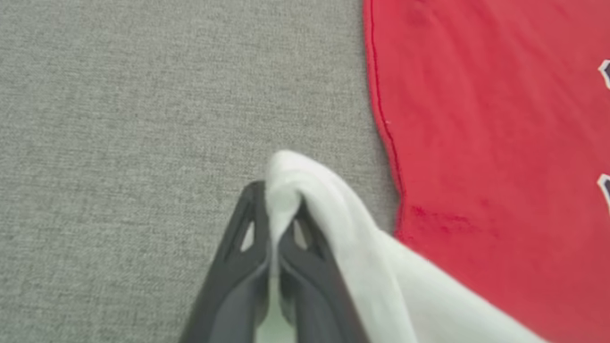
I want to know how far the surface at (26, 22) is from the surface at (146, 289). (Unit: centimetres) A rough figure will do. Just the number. 14
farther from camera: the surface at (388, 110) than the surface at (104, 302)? yes
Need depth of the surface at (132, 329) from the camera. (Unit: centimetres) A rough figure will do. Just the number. 12
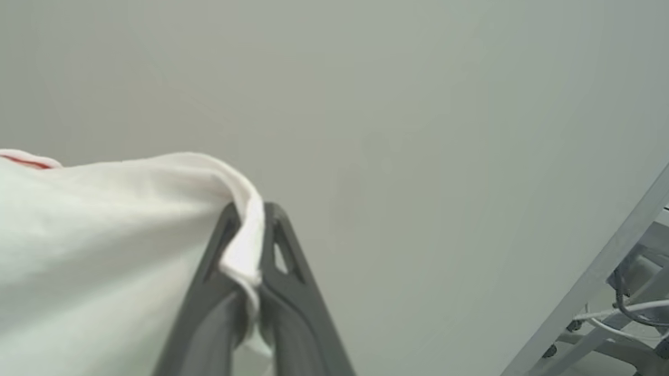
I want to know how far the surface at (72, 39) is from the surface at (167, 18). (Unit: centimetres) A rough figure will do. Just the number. 10
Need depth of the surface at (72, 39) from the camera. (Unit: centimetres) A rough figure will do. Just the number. 39
